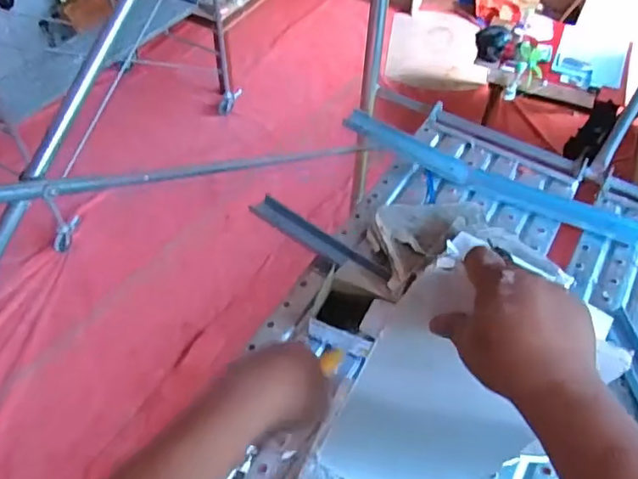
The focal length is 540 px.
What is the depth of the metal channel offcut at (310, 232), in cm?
106.4
